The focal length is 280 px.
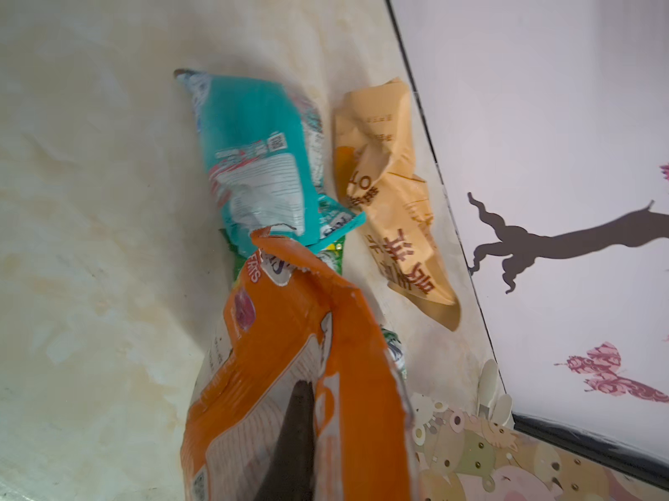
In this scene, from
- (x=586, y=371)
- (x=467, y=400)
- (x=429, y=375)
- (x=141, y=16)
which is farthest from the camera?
(x=586, y=371)

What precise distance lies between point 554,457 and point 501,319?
1.579 feet

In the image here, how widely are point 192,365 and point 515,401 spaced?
0.994m

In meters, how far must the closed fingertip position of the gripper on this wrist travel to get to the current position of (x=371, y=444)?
0.038

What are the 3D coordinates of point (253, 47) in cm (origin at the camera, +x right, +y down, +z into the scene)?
(-7.3, -17.0, 24.0)

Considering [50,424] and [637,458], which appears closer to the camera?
[50,424]

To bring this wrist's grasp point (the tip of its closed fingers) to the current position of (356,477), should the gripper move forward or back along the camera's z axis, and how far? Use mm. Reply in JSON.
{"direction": "back", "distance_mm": 37}

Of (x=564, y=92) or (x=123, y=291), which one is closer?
(x=123, y=291)

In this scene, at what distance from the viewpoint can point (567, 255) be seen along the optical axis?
538mm

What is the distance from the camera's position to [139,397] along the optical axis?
0.183 meters

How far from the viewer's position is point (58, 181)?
0.151 metres

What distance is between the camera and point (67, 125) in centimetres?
15.3

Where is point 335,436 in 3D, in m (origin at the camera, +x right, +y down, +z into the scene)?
(0.000, 0.039, 0.065)

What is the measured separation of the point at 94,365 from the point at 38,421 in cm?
3.2

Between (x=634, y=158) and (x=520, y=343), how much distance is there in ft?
1.540

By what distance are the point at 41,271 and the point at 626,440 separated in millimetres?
1147

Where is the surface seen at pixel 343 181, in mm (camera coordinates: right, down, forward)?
(9, -69, 297)

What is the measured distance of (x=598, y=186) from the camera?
444 millimetres

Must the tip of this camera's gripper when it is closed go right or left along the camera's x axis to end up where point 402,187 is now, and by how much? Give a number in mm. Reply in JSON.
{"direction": "right", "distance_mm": 74}

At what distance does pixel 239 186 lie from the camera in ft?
0.629

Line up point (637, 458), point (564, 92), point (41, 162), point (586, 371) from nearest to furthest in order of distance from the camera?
point (41, 162) → point (564, 92) → point (586, 371) → point (637, 458)

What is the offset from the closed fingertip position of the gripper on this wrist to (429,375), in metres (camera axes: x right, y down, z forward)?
(0.161, 0.145, 0.386)

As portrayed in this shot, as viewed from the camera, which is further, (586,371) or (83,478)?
(586,371)

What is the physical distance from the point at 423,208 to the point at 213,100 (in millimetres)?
219

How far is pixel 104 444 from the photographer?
17.1cm

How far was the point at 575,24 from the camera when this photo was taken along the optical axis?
34.5cm

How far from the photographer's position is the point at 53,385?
0.501ft
